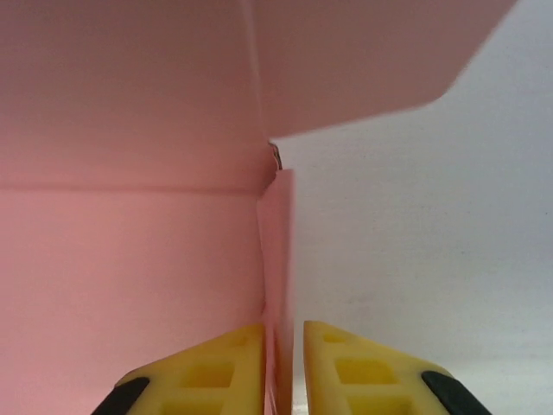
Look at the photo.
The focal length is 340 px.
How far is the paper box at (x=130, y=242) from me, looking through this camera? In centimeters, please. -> 11.3 centimeters
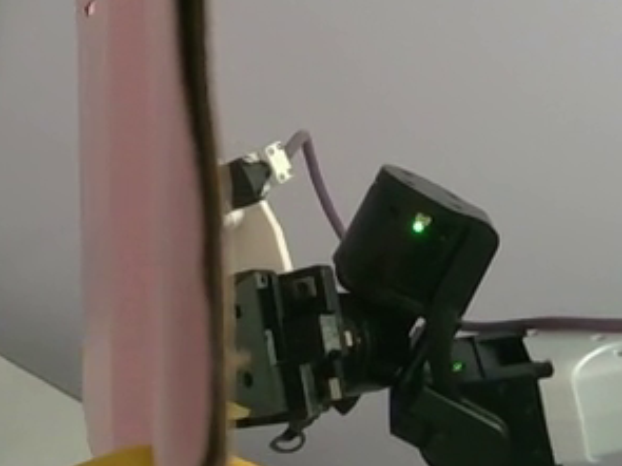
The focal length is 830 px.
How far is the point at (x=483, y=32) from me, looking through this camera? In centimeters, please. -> 73.7 centimeters
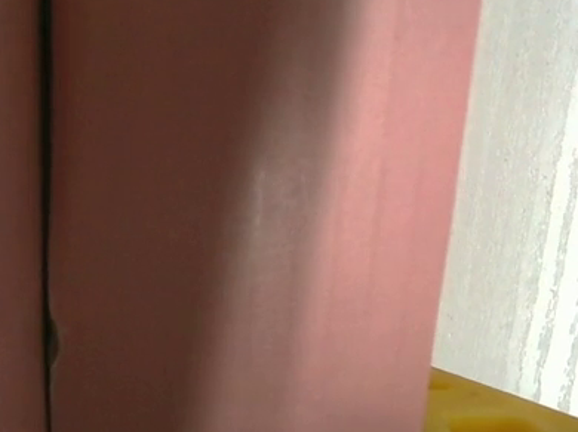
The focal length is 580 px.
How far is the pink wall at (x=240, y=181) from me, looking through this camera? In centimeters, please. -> 5.1 centimeters
